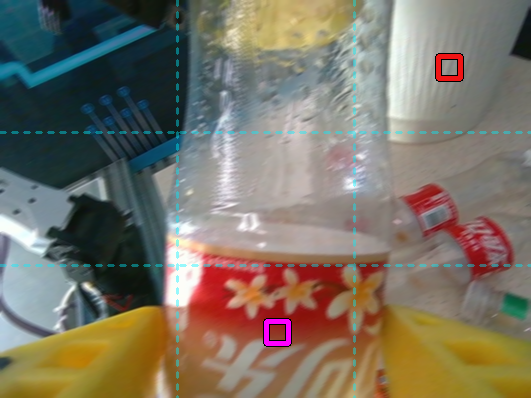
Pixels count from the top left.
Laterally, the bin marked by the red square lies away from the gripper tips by 0.228 m right.
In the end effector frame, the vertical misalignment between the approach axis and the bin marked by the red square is 0.045 m up.
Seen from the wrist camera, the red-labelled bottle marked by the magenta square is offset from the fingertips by 0.001 m right.
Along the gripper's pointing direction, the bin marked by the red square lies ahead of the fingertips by 0.375 m.
